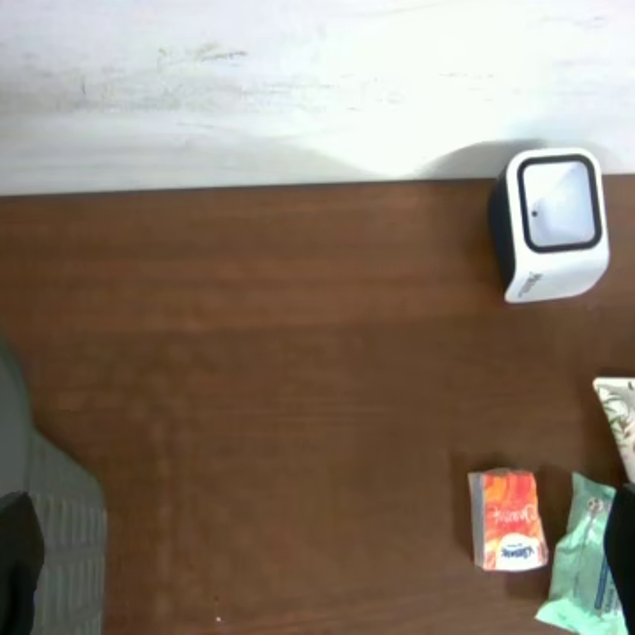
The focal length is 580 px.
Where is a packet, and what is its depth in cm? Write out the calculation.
Position in the image: (508, 538)
Edge pixels: (505, 469), (512, 571)
Apparent size = sqrt((512 - 505)**2 + (571 - 469)**2) = 102 px
Real size ~ 7.9 cm
Distance = focal length * real size / apparent size = 580 * 7.9 / 102 = 44.9 cm
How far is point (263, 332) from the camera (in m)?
0.539
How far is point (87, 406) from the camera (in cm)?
50.6
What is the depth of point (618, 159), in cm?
59.8
